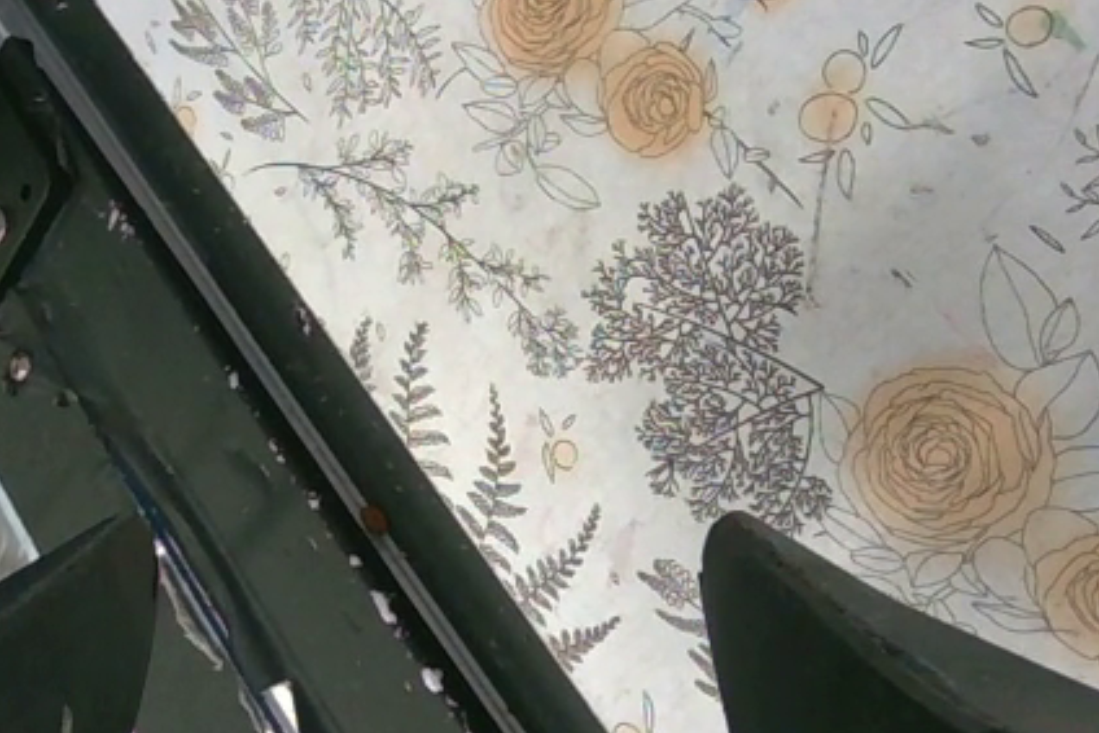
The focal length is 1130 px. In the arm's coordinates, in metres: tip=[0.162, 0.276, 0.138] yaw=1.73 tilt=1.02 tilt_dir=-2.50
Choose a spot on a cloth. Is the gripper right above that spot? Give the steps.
Cloth: at (854, 138)
Going straight down, the gripper lands at: (782, 468)
Offset right in the image ≈ 0.016 m
Offset up in the image ≈ 0.072 m
Image right, in the arm's axes = (cos(yaw), sin(yaw)) = (cos(1.73), sin(1.73)) = (-0.159, 0.987)
Image up, in the arm's axes = (-sin(yaw), cos(yaw)) = (-0.987, -0.159)
Move = offset right × image right + offset up × image up = 0.016 × (-0.159, 0.987) + 0.072 × (-0.987, -0.159) = (-0.074, 0.004) m
Target = tip + move = (0.162, 0.276) + (-0.074, 0.004) = (0.088, 0.280) m
Distance to move = √((-0.074)² + 0.004²) = 0.074 m
Lined up (within 0.02 m)? 0.074 ≥ 0.02, so no
